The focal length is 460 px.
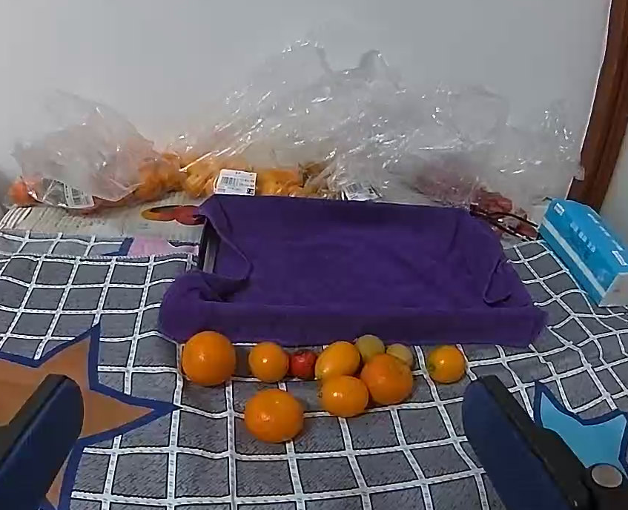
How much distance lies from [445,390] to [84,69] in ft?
2.01

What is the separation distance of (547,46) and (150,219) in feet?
2.23

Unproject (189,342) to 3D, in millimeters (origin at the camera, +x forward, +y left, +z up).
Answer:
(340, 95, -68)

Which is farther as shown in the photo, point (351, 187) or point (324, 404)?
point (351, 187)

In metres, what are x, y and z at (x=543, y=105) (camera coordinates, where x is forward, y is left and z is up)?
(0.698, -0.404, 0.256)

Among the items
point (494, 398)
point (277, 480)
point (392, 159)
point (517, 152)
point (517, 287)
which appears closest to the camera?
point (494, 398)

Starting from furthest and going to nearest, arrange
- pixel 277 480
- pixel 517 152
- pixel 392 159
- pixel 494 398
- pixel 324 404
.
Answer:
pixel 517 152 → pixel 392 159 → pixel 324 404 → pixel 277 480 → pixel 494 398

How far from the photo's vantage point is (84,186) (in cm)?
47.3

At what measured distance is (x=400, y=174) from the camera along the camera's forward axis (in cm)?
58.5

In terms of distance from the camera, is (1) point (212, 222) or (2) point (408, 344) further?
(1) point (212, 222)

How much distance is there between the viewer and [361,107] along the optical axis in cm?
58.3

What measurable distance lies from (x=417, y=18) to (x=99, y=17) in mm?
455

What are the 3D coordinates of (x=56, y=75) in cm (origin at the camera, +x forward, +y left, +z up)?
(55.5, 37.1, 26.3)

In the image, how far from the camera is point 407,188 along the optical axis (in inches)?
23.80

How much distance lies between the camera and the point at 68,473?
0.820ft

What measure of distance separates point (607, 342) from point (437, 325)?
0.21 meters

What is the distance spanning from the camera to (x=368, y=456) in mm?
305

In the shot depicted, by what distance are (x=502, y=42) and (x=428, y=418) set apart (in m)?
0.59

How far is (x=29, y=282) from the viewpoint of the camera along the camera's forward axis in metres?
0.41

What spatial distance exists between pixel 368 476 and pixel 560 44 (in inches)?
28.66

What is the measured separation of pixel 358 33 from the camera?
0.60m

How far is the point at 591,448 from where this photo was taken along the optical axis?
313 millimetres

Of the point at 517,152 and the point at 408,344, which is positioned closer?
the point at 408,344
